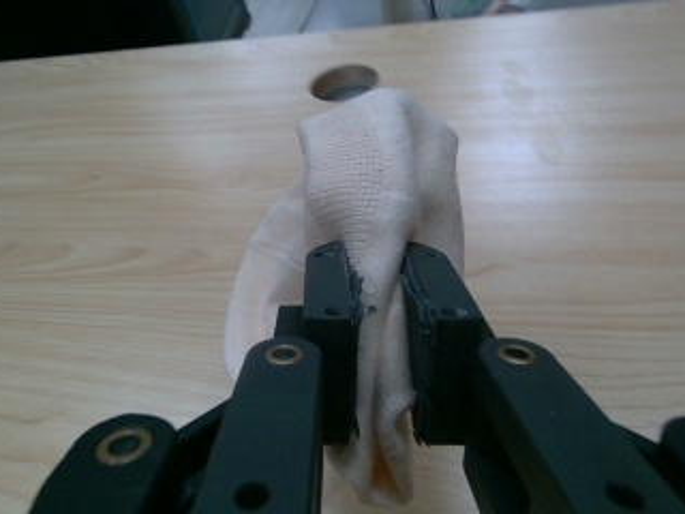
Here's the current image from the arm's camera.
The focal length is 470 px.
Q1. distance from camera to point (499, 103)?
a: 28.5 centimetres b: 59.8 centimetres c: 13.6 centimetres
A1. a

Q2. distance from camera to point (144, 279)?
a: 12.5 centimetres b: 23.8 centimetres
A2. b

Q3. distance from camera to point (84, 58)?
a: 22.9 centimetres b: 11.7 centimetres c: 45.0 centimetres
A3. c

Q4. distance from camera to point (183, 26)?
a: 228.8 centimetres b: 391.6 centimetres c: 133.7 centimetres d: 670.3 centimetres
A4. c

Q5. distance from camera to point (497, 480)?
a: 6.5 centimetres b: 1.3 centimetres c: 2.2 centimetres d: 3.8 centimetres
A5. a

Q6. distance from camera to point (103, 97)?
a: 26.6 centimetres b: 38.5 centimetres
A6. b

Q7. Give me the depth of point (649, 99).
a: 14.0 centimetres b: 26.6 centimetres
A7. b

